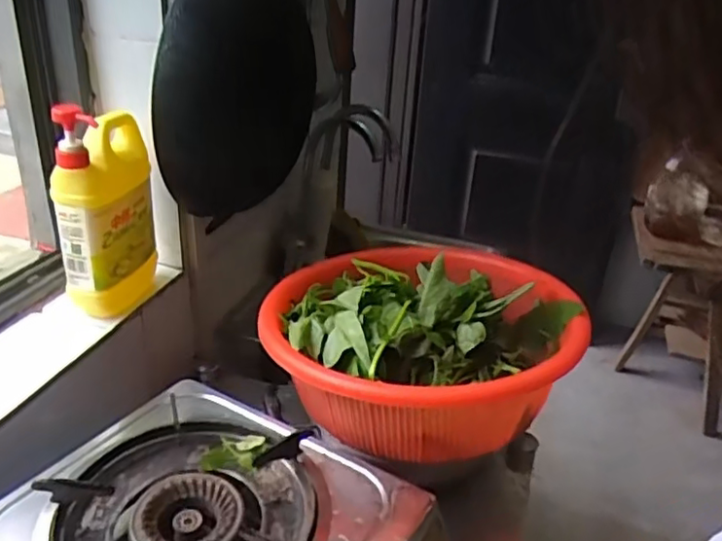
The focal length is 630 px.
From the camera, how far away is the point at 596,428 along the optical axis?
2004mm

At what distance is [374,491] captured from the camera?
604mm

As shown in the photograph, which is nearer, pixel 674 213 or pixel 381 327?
pixel 381 327

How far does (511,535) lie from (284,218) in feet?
2.432

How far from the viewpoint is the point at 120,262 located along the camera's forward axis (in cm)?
76.2

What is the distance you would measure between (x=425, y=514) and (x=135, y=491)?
0.281 meters

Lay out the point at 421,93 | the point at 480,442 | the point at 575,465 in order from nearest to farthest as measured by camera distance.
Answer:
the point at 480,442 < the point at 575,465 < the point at 421,93

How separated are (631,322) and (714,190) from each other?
0.628 meters

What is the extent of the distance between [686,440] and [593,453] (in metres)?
0.340

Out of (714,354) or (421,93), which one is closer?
(714,354)

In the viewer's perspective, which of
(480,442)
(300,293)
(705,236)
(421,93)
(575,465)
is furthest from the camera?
(421,93)

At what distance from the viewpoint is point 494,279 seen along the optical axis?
0.851 m

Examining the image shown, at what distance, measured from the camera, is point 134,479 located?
629 mm

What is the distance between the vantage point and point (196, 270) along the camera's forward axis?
0.969 metres

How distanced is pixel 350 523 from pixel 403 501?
5.6cm

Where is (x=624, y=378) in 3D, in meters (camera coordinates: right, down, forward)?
(0.952, 0.389, 2.297)

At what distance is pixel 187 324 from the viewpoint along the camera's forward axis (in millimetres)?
959

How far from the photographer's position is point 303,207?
49.88 inches

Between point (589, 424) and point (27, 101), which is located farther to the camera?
point (589, 424)

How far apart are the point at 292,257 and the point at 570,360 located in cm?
66.7

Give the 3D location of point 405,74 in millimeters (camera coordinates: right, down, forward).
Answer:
(197, -871, 2821)

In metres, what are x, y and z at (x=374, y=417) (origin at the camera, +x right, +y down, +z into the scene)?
(0.013, 0.149, 0.640)

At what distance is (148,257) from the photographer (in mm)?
847
